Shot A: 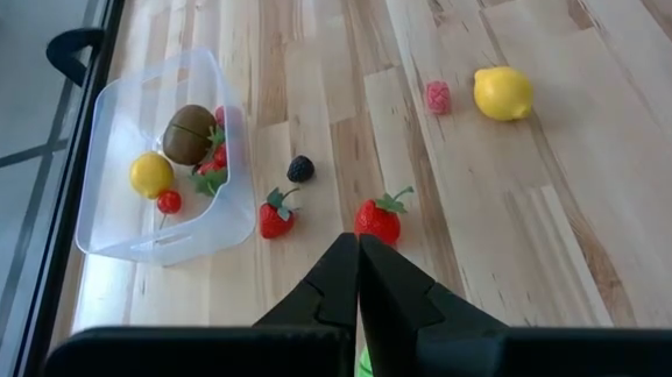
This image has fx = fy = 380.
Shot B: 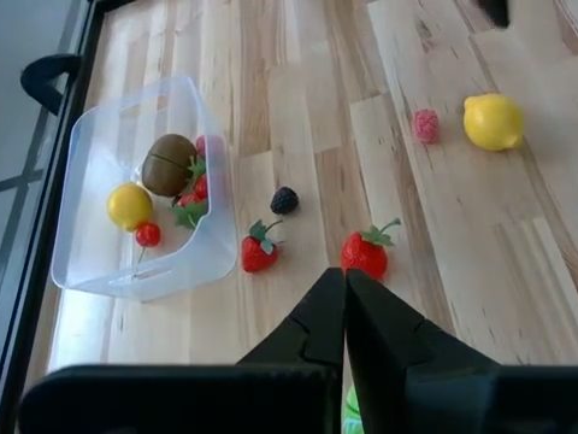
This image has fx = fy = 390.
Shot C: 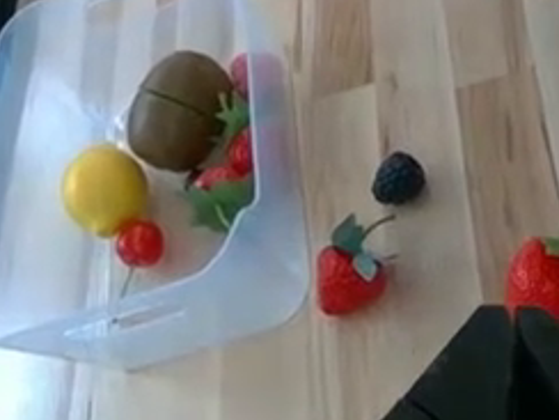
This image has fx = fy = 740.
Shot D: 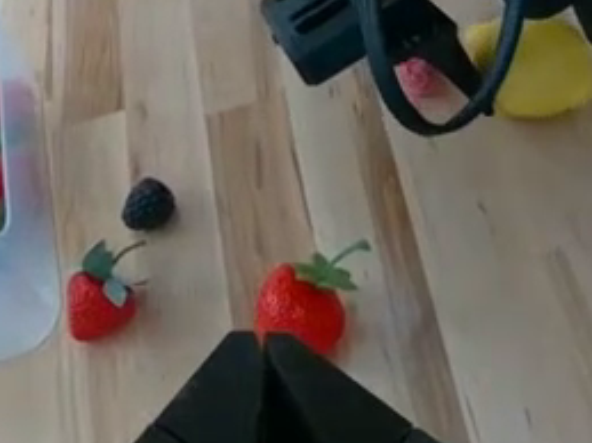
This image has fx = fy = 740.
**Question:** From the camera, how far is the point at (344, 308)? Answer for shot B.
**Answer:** 8.0 centimeters

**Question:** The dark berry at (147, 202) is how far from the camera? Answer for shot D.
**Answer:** 34.4 centimeters

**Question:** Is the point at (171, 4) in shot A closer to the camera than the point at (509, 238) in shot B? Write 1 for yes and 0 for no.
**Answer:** 0

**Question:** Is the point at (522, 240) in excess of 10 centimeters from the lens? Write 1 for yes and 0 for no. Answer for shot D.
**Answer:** 1

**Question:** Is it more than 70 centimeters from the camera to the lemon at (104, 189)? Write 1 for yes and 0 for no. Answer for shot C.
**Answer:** 0

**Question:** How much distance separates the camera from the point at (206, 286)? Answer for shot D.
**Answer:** 33.6 centimeters

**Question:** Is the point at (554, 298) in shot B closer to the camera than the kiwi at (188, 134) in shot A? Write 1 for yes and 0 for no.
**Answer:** 1

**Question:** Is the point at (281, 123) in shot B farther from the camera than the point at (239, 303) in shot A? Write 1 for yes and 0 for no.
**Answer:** 1

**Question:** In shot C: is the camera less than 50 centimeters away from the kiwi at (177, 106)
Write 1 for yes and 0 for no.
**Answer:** 1

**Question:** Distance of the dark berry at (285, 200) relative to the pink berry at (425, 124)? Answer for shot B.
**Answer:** 14.0 centimeters

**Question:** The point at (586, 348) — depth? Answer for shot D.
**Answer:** 29.5 centimeters

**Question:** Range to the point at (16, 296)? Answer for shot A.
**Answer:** 154.5 centimeters

